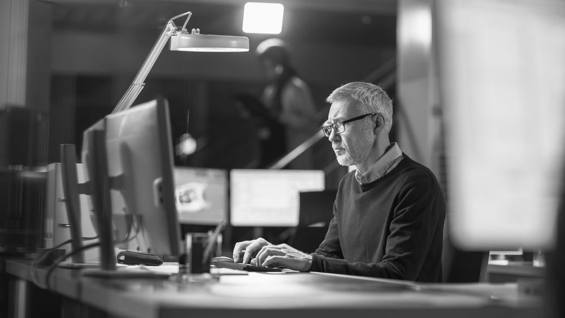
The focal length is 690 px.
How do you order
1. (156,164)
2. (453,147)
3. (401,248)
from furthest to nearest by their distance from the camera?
(401,248) → (156,164) → (453,147)

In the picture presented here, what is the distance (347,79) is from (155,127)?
843cm

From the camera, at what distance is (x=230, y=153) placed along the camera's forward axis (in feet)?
32.7

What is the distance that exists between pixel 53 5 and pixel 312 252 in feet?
5.30

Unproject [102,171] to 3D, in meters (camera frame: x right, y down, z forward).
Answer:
(-0.47, 0.03, 1.82)

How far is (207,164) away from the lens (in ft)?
32.6

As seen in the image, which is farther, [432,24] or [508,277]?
[508,277]

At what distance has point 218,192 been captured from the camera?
5305 mm

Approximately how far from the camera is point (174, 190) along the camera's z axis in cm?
159

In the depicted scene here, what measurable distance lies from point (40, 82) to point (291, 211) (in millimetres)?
2840

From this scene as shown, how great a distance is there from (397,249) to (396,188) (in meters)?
0.26

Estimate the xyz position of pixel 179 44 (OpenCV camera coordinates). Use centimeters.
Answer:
(-39, -44, 262)

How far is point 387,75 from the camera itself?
29.7 feet

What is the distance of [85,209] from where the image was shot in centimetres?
226

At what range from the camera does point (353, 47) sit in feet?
32.9

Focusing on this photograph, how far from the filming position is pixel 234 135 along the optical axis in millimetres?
9922

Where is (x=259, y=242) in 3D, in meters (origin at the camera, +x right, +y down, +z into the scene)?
(-0.08, 0.28, 2.35)

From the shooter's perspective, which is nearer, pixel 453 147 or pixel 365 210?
pixel 453 147

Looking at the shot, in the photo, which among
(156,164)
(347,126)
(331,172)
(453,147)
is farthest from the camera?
(331,172)

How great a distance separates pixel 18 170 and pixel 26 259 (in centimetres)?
38

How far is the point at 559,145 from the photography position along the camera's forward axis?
0.50 m

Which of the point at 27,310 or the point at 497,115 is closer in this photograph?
the point at 497,115

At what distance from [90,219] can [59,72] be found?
896 mm
